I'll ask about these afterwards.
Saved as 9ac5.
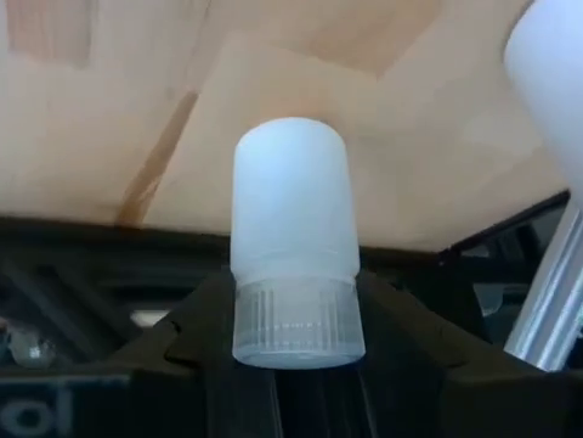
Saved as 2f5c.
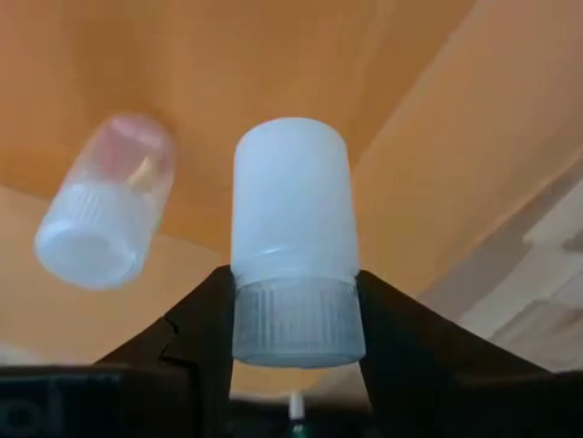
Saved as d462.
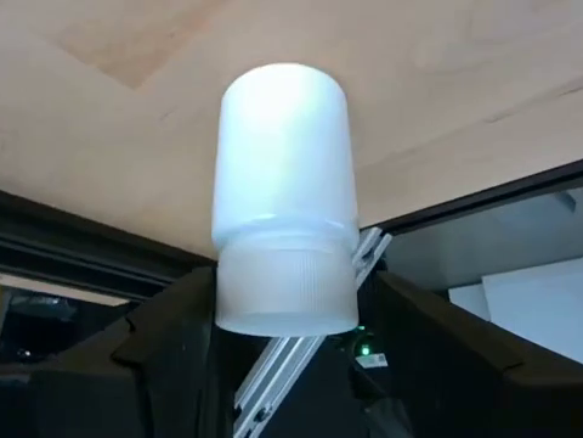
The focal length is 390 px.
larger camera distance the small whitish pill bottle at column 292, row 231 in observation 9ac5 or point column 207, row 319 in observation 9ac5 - The small whitish pill bottle at column 292, row 231 in observation 9ac5
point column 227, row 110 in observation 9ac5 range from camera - 0.118 meters
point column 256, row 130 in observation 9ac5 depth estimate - 0.121 meters
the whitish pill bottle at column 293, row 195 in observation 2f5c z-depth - 0.099 meters
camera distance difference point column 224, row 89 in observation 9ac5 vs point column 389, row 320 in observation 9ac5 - 0.031 meters
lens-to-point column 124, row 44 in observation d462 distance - 0.112 meters
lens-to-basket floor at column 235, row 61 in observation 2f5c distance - 0.150 meters
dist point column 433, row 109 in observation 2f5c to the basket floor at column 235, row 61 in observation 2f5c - 0.084 meters
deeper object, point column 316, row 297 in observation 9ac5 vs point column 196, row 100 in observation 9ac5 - Point column 196, row 100 in observation 9ac5
